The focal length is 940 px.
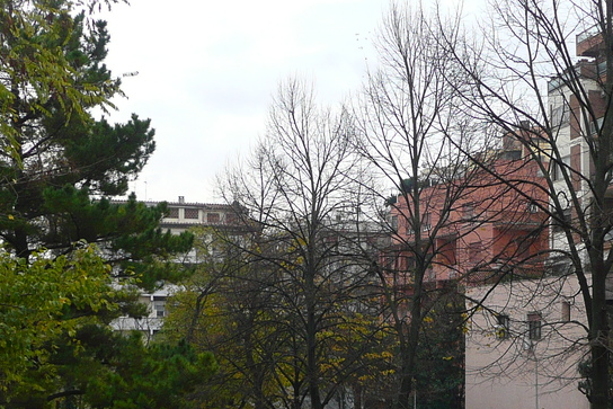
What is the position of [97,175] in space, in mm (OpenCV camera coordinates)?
(-5254, -705, 24607)

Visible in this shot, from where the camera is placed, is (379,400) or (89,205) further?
(379,400)

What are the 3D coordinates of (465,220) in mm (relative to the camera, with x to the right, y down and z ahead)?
(2787, 274, 16242)

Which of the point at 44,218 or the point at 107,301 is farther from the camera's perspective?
the point at 44,218

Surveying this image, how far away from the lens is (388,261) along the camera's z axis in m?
26.2

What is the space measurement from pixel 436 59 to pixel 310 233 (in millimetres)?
9573

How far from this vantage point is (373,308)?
30.7m

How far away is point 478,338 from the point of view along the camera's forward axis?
45.4 meters

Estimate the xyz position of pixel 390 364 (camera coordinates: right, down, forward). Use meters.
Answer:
(2.76, 5.25, 30.45)

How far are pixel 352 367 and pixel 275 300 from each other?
3186 millimetres

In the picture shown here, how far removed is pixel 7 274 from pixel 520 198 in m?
11.1

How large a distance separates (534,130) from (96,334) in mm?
13116

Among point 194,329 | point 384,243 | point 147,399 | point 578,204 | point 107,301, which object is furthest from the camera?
point 194,329

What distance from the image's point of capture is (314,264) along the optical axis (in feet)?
85.6

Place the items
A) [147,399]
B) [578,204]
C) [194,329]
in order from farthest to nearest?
[194,329], [147,399], [578,204]

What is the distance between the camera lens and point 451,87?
16.9 meters

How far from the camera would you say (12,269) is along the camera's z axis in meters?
12.2

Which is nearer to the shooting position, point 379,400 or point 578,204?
point 578,204

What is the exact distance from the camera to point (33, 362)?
15.7m

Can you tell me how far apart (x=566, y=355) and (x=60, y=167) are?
42.1 feet

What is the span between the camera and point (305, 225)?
28548 mm

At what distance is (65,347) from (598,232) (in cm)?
1381

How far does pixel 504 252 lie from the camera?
1768cm
